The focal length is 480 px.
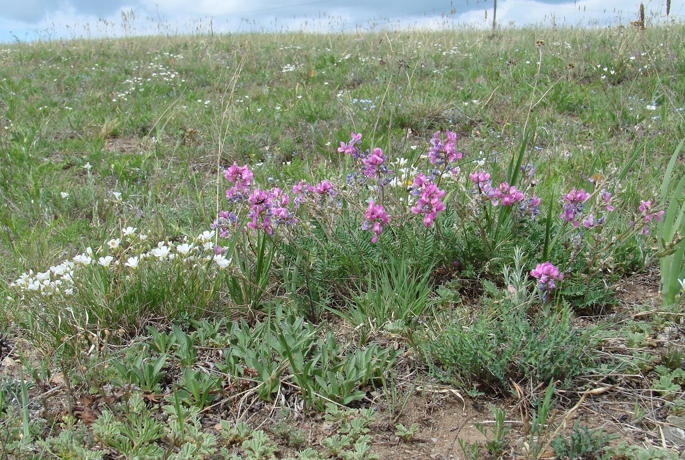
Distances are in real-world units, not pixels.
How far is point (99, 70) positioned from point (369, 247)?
774 centimetres

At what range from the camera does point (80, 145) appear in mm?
4953

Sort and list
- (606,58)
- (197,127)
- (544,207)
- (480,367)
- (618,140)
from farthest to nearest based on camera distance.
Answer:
(606,58) > (197,127) > (618,140) > (544,207) > (480,367)

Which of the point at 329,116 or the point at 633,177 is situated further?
the point at 329,116

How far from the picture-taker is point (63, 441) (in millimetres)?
1575

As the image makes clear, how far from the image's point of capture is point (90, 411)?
5.85 ft

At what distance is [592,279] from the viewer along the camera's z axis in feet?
7.19

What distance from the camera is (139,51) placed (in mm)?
10047

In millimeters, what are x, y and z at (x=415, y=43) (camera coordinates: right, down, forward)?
(1338, -3421, 8844)

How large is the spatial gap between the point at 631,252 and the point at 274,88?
217 inches

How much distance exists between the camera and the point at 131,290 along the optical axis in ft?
7.22

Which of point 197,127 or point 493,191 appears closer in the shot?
point 493,191

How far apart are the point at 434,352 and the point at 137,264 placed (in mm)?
1387

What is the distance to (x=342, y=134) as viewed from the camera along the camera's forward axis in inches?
180

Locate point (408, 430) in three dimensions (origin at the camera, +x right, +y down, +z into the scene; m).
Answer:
(0.23, 0.69, 1.66)

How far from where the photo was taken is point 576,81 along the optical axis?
591 centimetres

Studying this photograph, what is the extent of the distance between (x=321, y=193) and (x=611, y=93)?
4555 mm

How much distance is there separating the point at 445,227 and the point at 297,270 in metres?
0.78

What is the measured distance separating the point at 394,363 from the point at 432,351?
0.62 ft

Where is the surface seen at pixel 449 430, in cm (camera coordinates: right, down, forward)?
(38, 71, 169)

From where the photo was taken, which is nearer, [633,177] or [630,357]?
[630,357]

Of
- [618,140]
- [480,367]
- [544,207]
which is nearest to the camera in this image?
[480,367]

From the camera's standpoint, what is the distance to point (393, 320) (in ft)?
7.02
